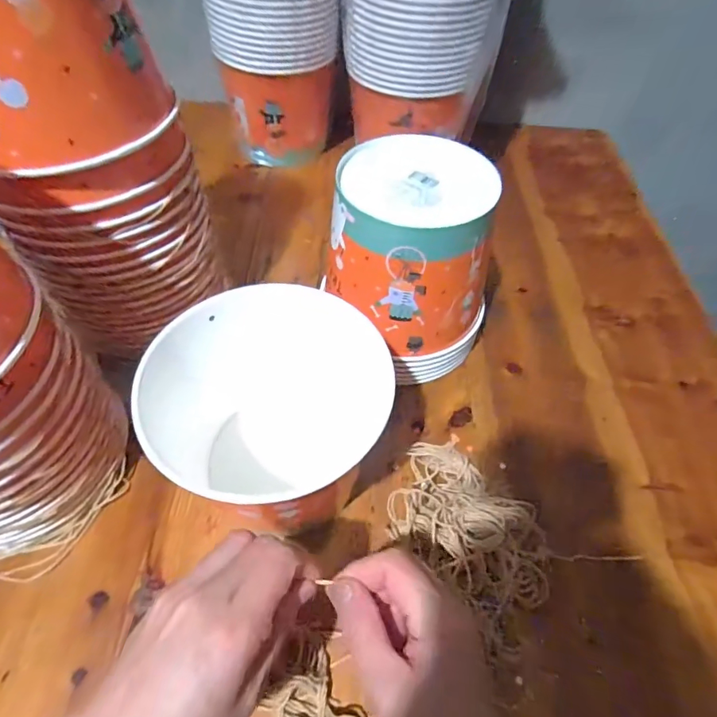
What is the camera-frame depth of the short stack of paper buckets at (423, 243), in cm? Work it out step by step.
Edges: (434, 135), (398, 384)
Real size parallel to the image plane ≈ 23.6 cm
Apparent size = √((434 − 398)² + (384 − 135)²) = 252 px
Focal length ≈ 460 px
Distance = focal length × real size ÷ apparent size = 460 × 23.6 ÷ 252 = 43.1 cm
